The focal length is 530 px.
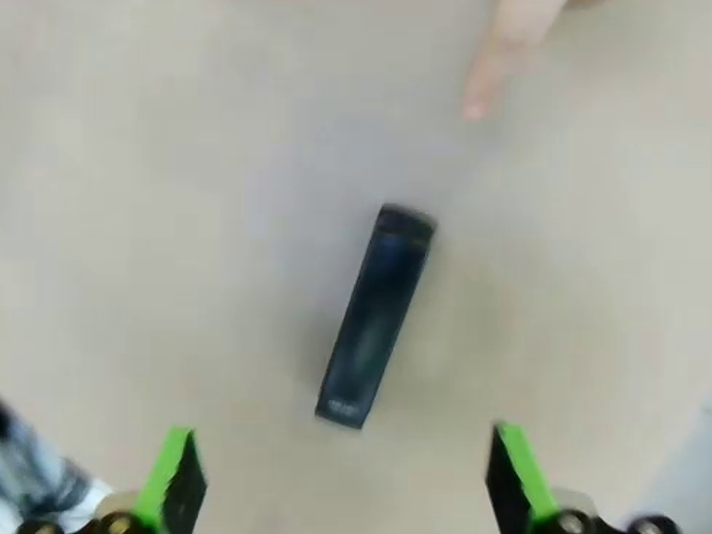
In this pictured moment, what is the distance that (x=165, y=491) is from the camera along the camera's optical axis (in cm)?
10.5

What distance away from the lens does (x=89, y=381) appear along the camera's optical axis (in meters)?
0.331

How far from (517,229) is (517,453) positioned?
0.619 feet

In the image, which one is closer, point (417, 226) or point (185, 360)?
point (417, 226)

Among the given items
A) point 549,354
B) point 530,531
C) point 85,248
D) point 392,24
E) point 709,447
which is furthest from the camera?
point 709,447

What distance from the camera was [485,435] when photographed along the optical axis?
307mm

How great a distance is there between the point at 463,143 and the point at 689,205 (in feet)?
0.477

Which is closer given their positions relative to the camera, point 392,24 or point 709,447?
point 392,24

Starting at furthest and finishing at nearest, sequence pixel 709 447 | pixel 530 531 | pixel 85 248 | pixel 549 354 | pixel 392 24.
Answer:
pixel 709 447, pixel 85 248, pixel 549 354, pixel 392 24, pixel 530 531

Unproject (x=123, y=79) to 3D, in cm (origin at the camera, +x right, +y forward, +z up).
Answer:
(-14.6, 29.6, 11.9)

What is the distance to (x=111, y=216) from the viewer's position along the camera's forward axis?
311 millimetres

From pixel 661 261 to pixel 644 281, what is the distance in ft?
0.055

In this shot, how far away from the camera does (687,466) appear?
4.133 ft

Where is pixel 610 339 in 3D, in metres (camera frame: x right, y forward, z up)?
(0.154, 0.291, -0.043)

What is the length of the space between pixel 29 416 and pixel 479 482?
334mm

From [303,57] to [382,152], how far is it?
2.79 inches

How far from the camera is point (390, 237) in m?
0.242

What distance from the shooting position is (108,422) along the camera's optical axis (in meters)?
0.334

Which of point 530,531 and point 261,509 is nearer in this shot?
point 530,531

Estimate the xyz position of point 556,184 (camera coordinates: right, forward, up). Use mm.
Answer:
(113, 281, 47)

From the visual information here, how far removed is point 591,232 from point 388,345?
13.5 cm

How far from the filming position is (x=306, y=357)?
311 millimetres

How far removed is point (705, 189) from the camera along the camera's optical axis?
271mm
